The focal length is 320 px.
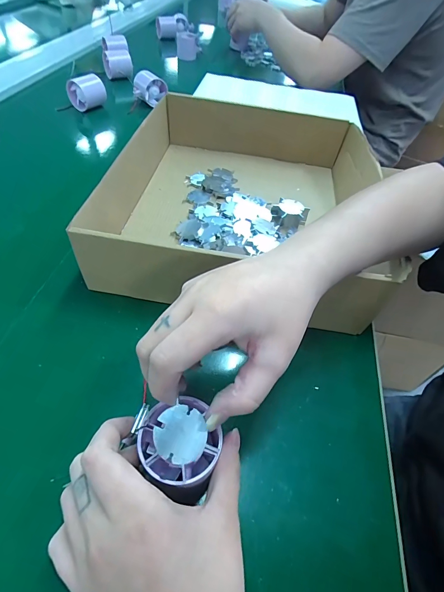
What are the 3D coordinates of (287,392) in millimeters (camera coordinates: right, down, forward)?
(58, 86, 284)

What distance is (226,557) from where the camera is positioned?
6.73 inches

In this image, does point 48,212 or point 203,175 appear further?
point 48,212

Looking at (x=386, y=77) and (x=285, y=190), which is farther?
(x=386, y=77)

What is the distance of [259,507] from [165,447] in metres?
0.094

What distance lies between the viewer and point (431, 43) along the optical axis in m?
0.772

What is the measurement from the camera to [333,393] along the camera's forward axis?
28.9cm

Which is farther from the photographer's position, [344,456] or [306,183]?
[306,183]

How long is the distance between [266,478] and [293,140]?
48.3 cm

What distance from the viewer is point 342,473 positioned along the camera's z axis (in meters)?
0.249

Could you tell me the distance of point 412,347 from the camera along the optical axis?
90.2 cm

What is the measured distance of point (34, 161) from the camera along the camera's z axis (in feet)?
2.452

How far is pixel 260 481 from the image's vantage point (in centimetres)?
23.8

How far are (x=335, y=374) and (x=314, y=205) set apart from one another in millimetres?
300

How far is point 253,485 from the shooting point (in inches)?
9.29

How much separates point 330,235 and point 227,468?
0.176 meters

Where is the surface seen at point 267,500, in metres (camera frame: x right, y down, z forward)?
(0.033, 0.147, 0.231)

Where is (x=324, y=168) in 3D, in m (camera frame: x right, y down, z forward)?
(0.173, -0.215, 0.542)

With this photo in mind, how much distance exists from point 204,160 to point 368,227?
0.352 meters

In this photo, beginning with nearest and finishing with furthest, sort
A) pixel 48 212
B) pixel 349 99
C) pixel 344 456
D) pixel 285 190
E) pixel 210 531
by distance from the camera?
pixel 210 531 < pixel 344 456 < pixel 285 190 < pixel 349 99 < pixel 48 212

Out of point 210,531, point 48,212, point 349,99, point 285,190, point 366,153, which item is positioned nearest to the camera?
point 210,531

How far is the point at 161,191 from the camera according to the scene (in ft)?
1.526

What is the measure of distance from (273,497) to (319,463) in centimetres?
4.5
